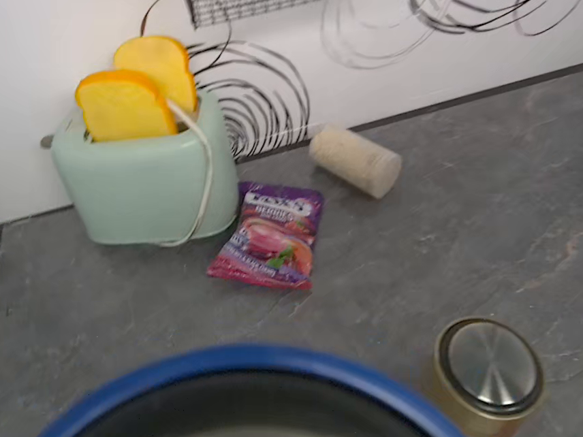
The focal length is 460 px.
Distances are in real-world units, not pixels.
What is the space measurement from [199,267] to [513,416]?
42.8 cm

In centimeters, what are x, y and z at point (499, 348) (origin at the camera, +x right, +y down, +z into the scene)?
(12.9, 7.7, 30.6)

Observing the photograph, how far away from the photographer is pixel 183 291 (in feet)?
1.968

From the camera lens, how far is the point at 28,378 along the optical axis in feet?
1.749

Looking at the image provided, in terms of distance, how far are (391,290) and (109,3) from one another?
1.608 ft

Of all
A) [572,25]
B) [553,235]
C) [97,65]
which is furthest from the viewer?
[572,25]

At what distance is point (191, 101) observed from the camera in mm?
574

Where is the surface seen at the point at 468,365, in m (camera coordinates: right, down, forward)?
(0.108, 0.086, 0.300)

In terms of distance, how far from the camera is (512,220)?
65.3cm

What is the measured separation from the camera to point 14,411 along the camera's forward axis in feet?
1.669

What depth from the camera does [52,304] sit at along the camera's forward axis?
1.950 ft

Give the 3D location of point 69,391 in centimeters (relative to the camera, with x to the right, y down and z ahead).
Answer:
(-26.7, 19.4, 52.3)

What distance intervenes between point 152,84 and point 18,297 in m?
0.348

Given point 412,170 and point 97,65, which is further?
point 412,170

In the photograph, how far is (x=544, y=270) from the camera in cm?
60.4

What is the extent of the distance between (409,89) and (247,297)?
1.477ft

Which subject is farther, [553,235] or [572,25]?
[572,25]

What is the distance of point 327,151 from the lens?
68.5cm

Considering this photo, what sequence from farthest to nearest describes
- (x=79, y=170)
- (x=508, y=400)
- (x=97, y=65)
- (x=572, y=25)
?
1. (x=572, y=25)
2. (x=97, y=65)
3. (x=79, y=170)
4. (x=508, y=400)

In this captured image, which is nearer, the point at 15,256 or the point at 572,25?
the point at 15,256

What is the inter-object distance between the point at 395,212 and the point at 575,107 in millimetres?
361

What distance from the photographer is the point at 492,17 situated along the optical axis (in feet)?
2.488

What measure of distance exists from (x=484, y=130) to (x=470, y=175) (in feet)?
0.333
